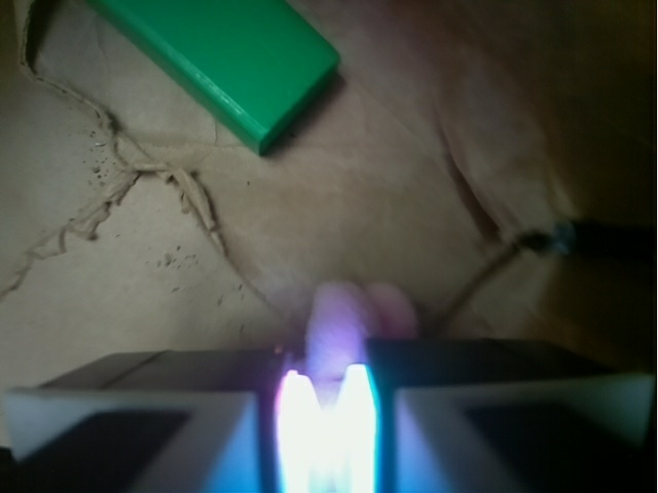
Give the depth of the surface at 110,197 relative to the camera. [cm] 8.9 centimeters
Give the depth of the surface at 618,112 relative to the camera. [cm] 6.0 centimeters
Tell me the distance from the camera to the surface at 257,304. [cm] 9.3 centimeters
Could you estimate how far the surface at 162,71 is from the camera? [cm] 8.9 centimeters
Is the surface at 83,74 less than 14 centimeters away from where the picture was taken? (yes/no) yes
is the surface at 32,269 further away than 18 centimeters from cam
(yes/no) no
